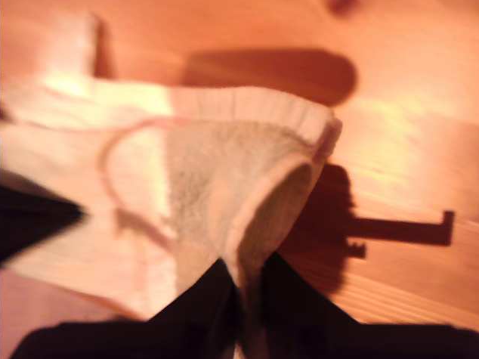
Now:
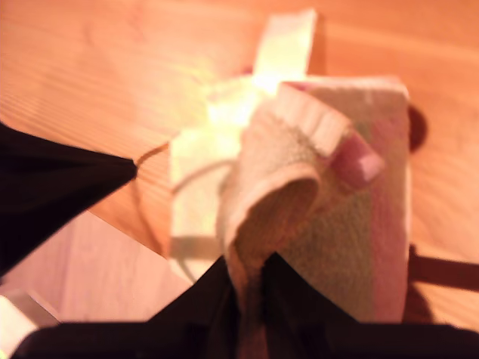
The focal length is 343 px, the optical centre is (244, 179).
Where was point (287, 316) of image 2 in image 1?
on the gripper
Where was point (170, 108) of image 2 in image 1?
out of view
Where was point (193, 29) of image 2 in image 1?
out of view
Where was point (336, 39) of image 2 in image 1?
[19, 31]
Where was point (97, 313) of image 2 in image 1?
out of view
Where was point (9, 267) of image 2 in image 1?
out of view
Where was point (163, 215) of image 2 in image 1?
out of view
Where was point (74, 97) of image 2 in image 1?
out of view
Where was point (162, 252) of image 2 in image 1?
out of view
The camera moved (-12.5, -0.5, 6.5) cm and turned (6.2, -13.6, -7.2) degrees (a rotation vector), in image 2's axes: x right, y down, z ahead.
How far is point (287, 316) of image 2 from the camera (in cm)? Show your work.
Same point in image 1: it moves with the camera, so can't triangulate
Estimated depth ≈ 8.1 cm
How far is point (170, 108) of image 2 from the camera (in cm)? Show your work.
Same point in image 1: out of view, so can't triangulate
Estimated depth ≈ 24.8 cm
